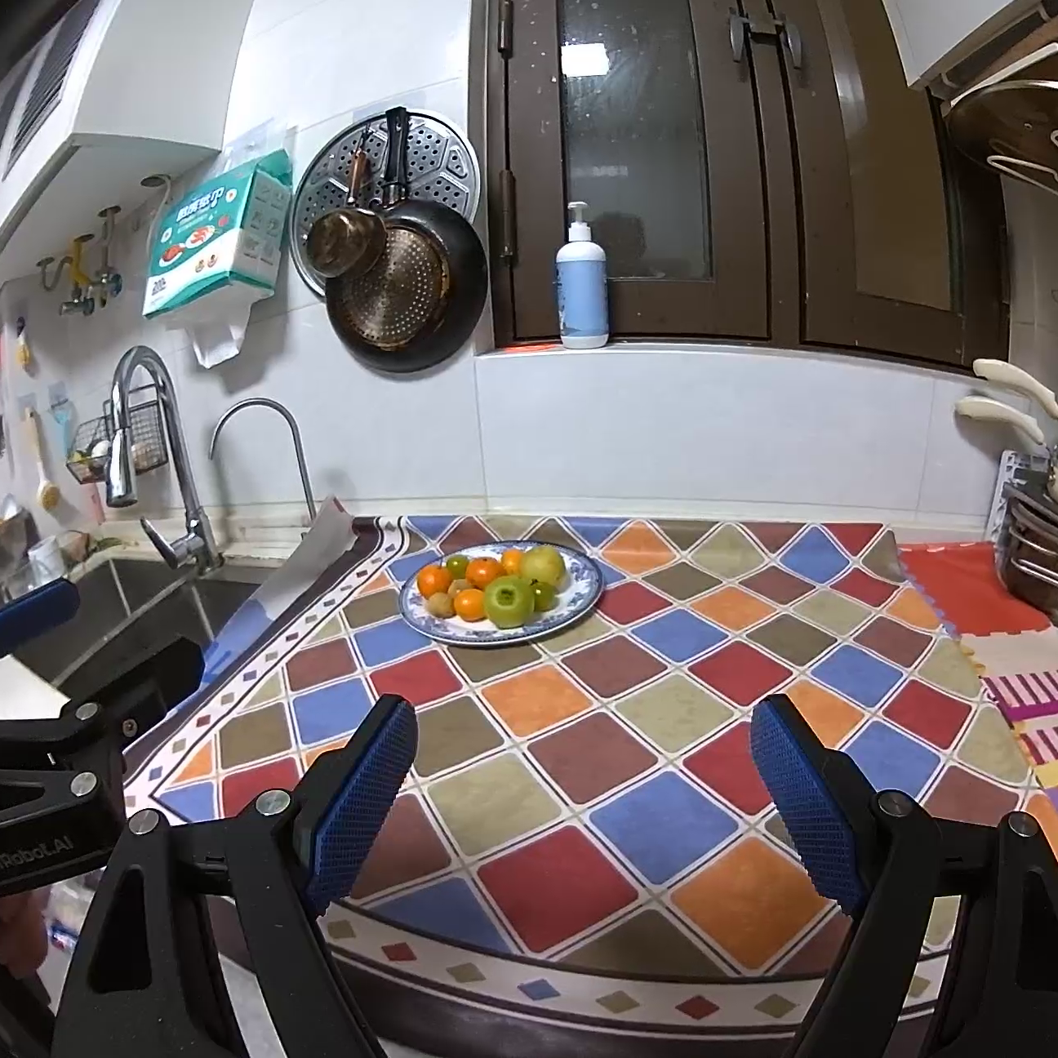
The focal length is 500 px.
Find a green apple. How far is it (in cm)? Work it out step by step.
Pixel: (510, 599)
Edge pixels: (508, 576), (508, 628)
Size in the image = 628 - 576 = 52 px
True size ~ 4.8 cm
Distance from the camera = focal length * true size / size in the image = 500 * 4.8 / 52 = 46.2 cm
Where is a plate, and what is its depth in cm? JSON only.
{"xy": [583, 588], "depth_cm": 52.9}
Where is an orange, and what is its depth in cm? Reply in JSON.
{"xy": [469, 602], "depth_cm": 48.1}
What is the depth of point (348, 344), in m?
0.559
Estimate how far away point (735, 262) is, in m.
0.542
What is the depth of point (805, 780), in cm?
8.2
